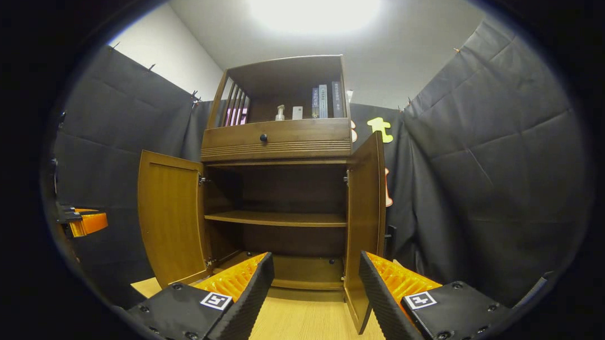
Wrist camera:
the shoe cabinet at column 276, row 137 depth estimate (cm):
50.5
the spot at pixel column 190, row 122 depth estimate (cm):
117.2
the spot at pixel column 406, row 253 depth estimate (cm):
107.4
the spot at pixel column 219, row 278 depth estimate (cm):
9.1
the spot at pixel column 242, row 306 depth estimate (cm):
6.4
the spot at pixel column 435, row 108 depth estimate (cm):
87.4
